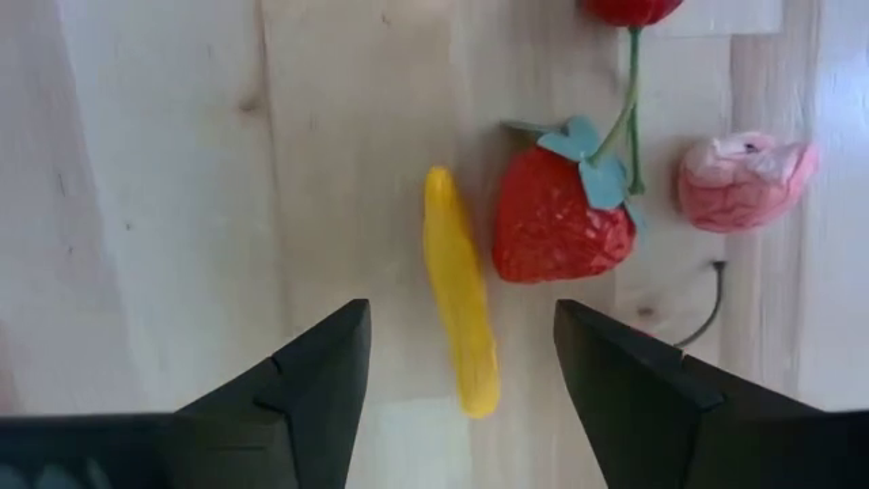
### Can you tell me the distance from the gripper's fingers to the strawberry at pixel (x=560, y=216)? Measure in mm.
Close to 35 millimetres.

